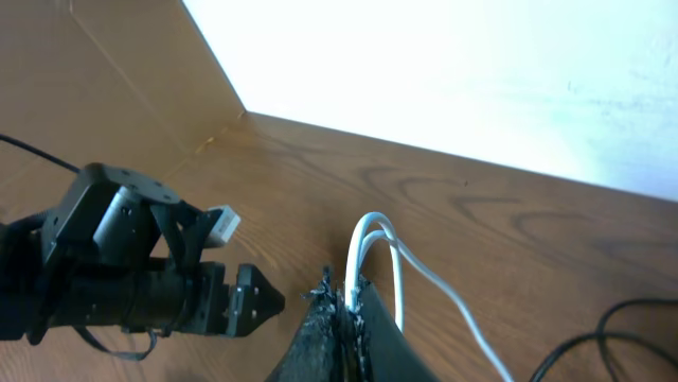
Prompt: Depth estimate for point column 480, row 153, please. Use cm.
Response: The depth is 59.9 cm.

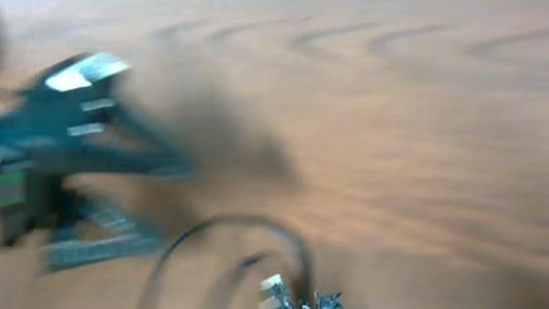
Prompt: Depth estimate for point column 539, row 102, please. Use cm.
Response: The depth is 40.1 cm.

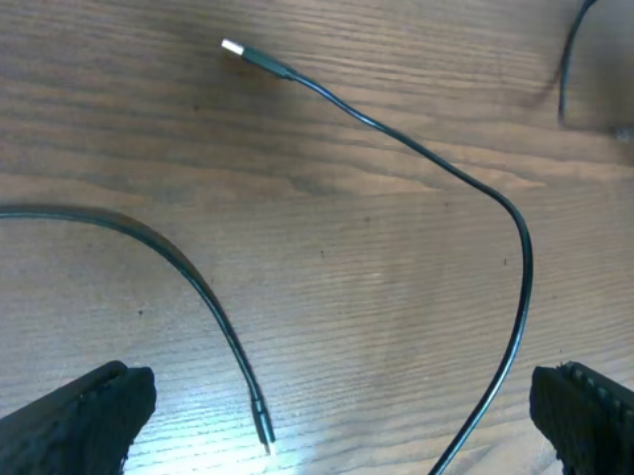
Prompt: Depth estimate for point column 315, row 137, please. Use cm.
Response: The depth is 27.2 cm.

